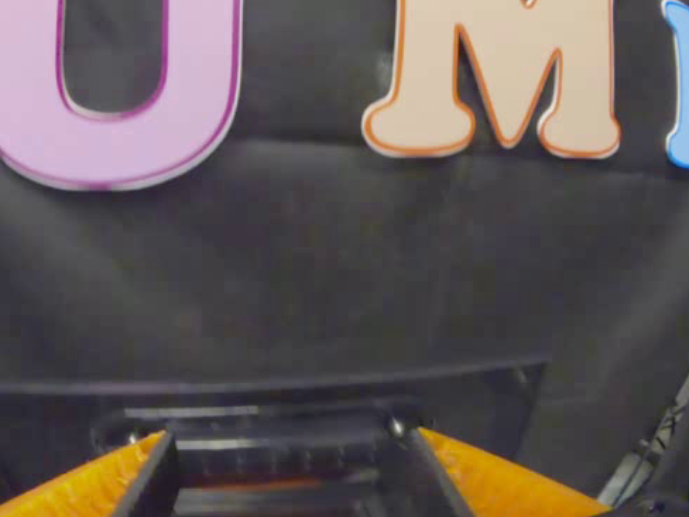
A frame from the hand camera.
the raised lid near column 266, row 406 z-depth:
23.3 centimetres
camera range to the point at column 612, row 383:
61.2 centimetres
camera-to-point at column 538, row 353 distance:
54.3 centimetres
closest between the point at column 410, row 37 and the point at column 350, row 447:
the point at column 350, row 447
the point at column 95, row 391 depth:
20.9 centimetres
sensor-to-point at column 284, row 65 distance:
35.9 centimetres
